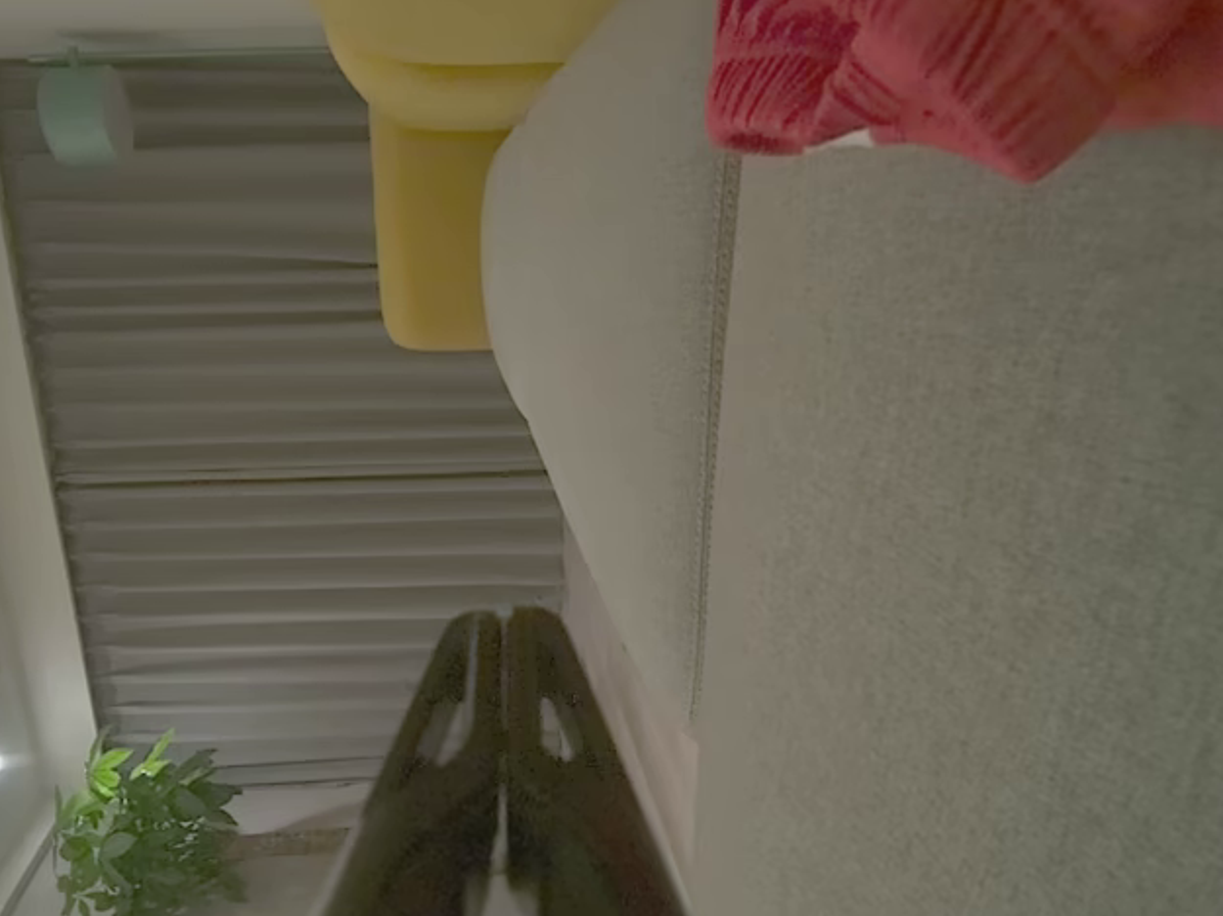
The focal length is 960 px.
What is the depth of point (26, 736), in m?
4.026
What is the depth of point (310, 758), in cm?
436.7
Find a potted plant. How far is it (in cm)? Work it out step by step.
Pixel: (149, 824)
Opposite edges: (58, 863), (231, 849)
Size in pixels = √((231 − 58)² + (863 − 849)²) = 174 px
Physical size ≈ 62.0 cm
Distance from the camera = focal length × physical size / size in pixels = 960 × 62.0 / 174 = 342.1 cm
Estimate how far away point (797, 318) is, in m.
0.297
